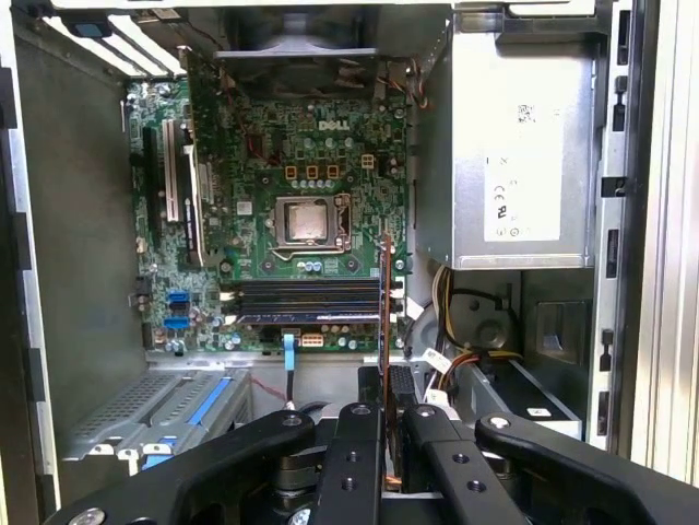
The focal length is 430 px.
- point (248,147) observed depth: 38.0 cm
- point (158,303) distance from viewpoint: 39.7 cm
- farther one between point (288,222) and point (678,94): point (288,222)
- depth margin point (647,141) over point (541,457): 12.8 cm
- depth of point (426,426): 11.0 cm
